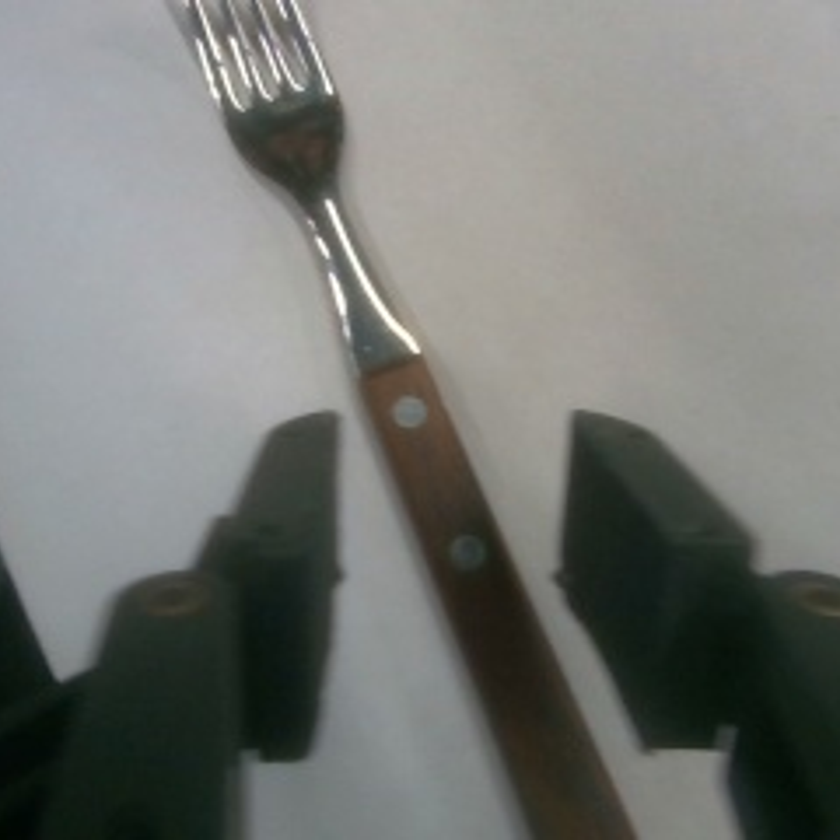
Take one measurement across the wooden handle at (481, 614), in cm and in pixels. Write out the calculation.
Physical span ≈ 1.4 cm
Edge pixels: (452, 627), (523, 596)
Apparent span = √((523 - 452)² + (627 - 596)²) = 77 px
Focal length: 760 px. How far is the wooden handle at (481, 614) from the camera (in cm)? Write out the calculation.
Depth = focal length · physical span / apparent span = 760 · 1.4 / 77 = 13.8 cm
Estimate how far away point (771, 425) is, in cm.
14.4
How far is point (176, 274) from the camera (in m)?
0.156
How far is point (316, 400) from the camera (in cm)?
15.0
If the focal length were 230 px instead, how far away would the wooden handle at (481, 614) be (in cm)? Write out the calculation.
Depth = focal length · physical span / apparent span = 230 · 1.4 / 77 = 4.2 cm
